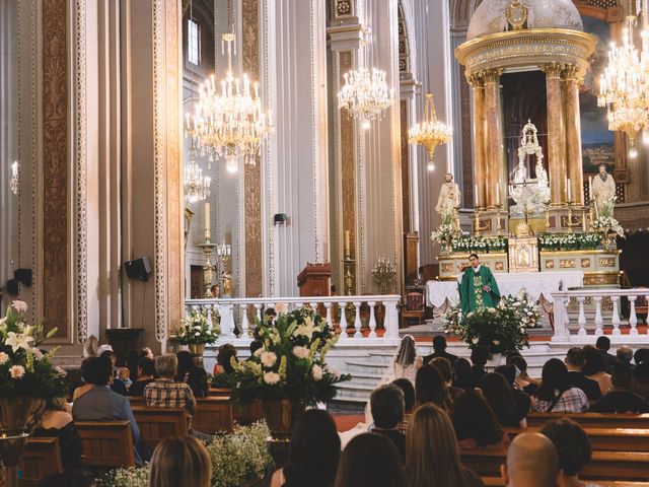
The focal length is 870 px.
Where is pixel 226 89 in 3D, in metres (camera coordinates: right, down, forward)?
(-1.85, -2.90, 16.41)

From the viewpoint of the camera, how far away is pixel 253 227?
17.2 meters

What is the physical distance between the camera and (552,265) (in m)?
22.1

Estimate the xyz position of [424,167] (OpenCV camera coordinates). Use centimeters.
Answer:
(348, -264, 3033)

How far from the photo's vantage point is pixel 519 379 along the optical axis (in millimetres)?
8438

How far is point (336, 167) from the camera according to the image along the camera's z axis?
23562mm

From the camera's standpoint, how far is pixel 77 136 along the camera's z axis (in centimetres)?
1146

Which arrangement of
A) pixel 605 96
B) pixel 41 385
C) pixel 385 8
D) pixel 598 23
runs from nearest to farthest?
pixel 41 385 < pixel 605 96 < pixel 385 8 < pixel 598 23

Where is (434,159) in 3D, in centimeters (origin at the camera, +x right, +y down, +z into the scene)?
(379, -288, 2992)

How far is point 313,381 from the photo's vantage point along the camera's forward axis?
5.38 m

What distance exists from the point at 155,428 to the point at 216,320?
767 centimetres

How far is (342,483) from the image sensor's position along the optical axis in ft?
9.81

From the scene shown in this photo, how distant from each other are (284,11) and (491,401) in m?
14.8

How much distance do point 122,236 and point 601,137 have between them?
978 inches

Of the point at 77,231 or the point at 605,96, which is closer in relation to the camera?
the point at 77,231

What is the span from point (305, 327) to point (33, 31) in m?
7.94

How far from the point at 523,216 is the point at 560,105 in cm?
318

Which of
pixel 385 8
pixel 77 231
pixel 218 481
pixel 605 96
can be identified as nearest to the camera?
pixel 218 481

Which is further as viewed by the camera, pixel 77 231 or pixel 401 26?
pixel 401 26

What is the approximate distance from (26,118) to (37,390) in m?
6.83

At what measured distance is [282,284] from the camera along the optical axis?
17.9 meters

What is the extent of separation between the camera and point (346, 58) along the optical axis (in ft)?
74.2

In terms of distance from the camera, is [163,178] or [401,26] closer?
[163,178]
